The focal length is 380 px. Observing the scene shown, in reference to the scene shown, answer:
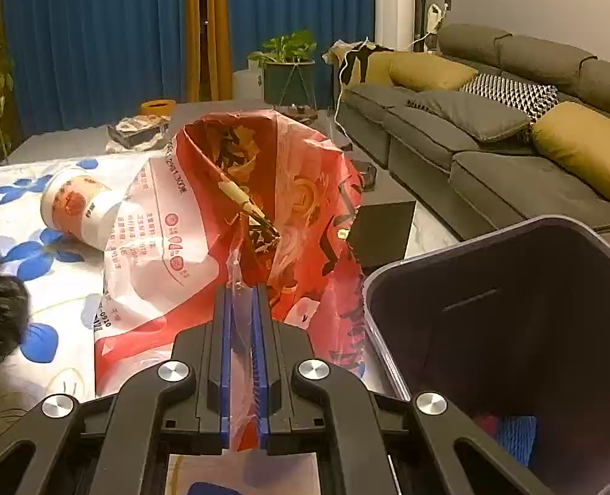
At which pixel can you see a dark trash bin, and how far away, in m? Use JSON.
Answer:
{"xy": [542, 339], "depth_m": 0.332}

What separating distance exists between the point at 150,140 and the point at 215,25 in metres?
1.648

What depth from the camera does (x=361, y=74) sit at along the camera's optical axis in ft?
8.062

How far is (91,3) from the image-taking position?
2.204 m

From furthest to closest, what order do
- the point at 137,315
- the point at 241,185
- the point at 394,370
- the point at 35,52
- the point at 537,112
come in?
the point at 35,52 → the point at 537,112 → the point at 394,370 → the point at 241,185 → the point at 137,315

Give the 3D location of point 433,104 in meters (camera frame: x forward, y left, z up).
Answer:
(1.764, -0.683, 0.706)

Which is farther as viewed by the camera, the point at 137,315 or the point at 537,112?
the point at 537,112

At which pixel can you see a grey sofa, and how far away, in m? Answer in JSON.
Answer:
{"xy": [532, 185], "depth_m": 1.160}

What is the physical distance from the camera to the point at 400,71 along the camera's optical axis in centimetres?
241.4

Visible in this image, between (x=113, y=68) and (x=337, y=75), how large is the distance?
71.78 inches

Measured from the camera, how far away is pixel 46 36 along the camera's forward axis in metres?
2.213

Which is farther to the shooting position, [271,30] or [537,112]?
[271,30]

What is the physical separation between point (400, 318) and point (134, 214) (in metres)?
0.215

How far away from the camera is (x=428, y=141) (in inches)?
61.95

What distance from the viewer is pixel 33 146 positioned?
2.392m

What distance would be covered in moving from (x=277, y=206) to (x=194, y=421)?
9.9 centimetres

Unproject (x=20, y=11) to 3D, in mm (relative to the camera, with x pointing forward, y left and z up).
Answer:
(1998, 2292, 1943)

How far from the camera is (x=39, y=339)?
0.729 ft

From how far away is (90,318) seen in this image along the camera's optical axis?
25.0 cm
